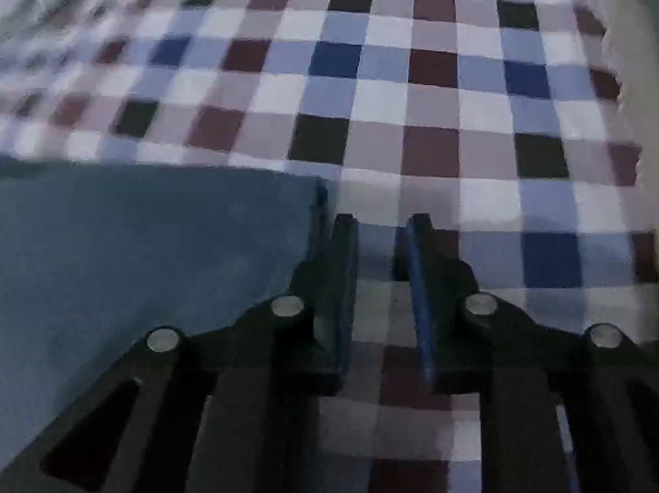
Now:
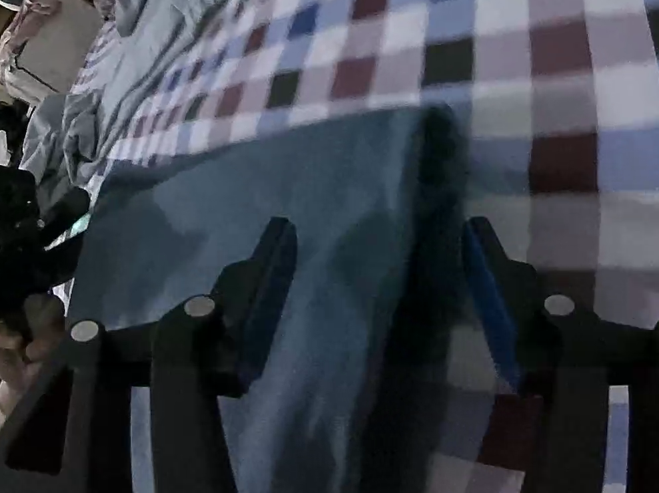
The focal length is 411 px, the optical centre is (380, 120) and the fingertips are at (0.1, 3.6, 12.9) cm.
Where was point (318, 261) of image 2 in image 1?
[190, 311]
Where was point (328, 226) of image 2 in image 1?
[193, 279]
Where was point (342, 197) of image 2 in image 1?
[217, 254]
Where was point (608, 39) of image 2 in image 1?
[477, 152]
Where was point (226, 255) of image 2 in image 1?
[73, 280]
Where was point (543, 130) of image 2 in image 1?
[407, 223]
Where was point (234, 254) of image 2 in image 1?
[84, 281]
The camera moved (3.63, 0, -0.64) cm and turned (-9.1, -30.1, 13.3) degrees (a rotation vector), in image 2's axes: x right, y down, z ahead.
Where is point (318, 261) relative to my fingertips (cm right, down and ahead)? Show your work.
Same point in image 1: (190, 311)
Lens distortion: too large to triangulate
Estimated depth ~ 13.9 cm
Right of the camera ~ -2.2 cm
Down from the camera ~ 5.0 cm
From the fingertips = (right, down, depth) - fingertips = (-2.2, 5.0, 13.9) - (0.1, 3.6, 12.9) = (-2.3, 1.4, 1.0) cm
Is that point where the fingertips would close? maybe
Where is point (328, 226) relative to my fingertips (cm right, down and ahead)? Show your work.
Same point in image 1: (193, 279)
Lens distortion: too large to triangulate
Estimated depth ~ 14.6 cm
Right of the camera = (x - centre x) * depth / focal length = (328 - 380) * 14.6 / 411 = -1.8 cm
Down from the camera = (y - centre y) * depth / focal length = (226 - 120) * 14.6 / 411 = 3.8 cm
From the fingertips = (right, down, depth) - fingertips = (-1.8, 3.8, 14.6) - (0.1, 3.6, 12.9) = (-1.9, 0.2, 1.7) cm
Is that point where the fingertips would close? no
